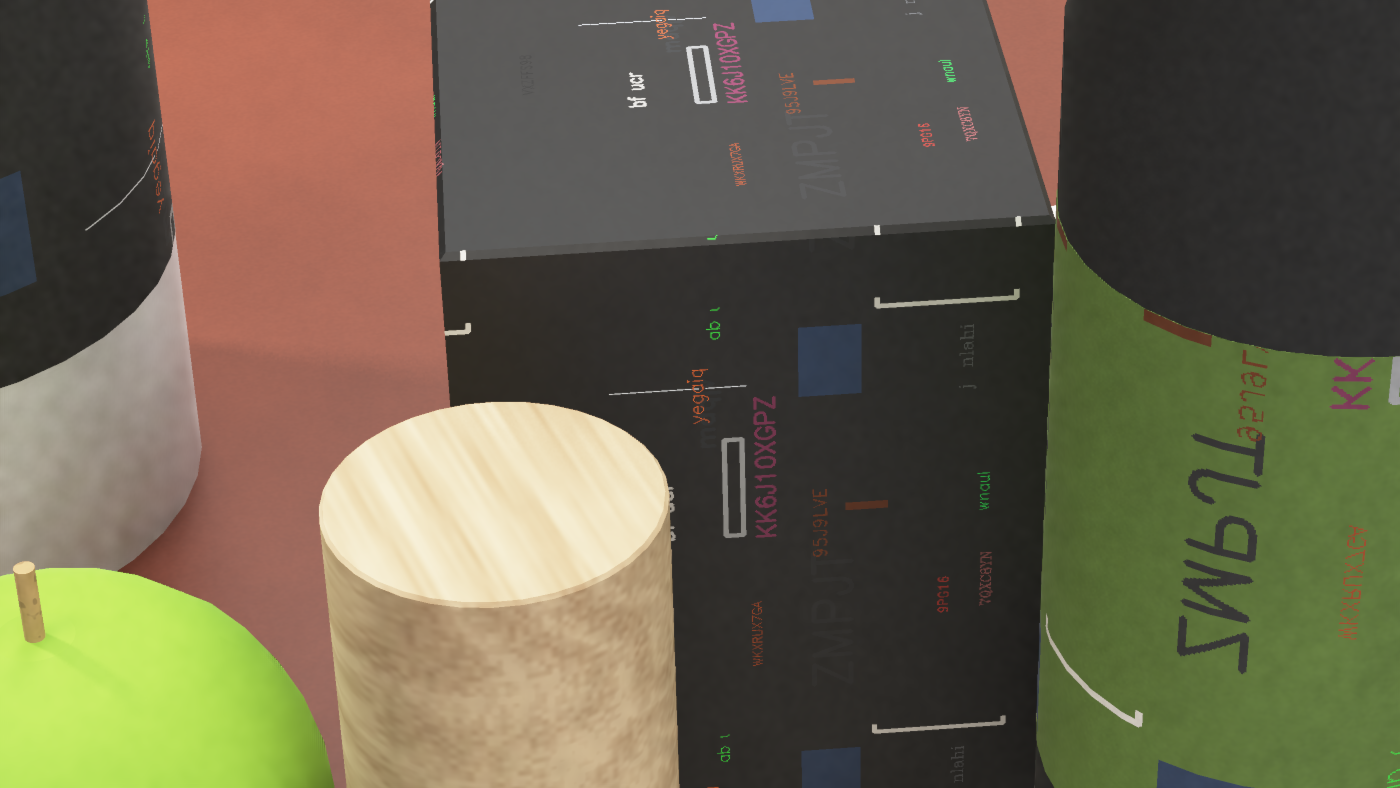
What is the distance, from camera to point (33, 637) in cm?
41.8

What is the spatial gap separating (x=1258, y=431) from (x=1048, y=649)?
55 millimetres

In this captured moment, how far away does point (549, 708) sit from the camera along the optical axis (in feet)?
1.279

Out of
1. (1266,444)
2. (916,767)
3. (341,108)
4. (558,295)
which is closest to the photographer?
(1266,444)

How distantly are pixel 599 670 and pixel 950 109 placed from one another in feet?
0.313

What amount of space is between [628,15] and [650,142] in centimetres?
3.4

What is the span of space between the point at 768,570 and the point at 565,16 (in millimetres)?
79

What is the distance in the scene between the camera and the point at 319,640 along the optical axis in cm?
51.7

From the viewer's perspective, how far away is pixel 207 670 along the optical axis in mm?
422

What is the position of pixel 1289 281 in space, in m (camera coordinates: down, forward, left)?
(-0.011, 0.361, -0.060)

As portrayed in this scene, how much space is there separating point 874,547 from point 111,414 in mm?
131

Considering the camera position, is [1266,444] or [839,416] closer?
[1266,444]

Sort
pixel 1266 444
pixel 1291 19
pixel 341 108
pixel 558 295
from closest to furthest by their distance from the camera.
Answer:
pixel 1291 19 → pixel 1266 444 → pixel 558 295 → pixel 341 108

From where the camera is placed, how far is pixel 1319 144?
353 mm

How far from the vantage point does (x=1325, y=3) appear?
349 millimetres

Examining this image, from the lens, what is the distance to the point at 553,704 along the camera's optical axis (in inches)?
15.34

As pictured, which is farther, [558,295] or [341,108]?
[341,108]

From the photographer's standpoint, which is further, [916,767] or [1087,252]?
[916,767]

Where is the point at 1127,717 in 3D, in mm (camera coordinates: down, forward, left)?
(37, 404, -49)

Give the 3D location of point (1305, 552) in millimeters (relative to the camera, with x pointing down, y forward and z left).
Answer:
(17, 379, -65)

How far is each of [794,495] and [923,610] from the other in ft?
0.083

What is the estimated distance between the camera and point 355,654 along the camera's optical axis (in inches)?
15.52

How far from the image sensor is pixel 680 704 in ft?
1.507
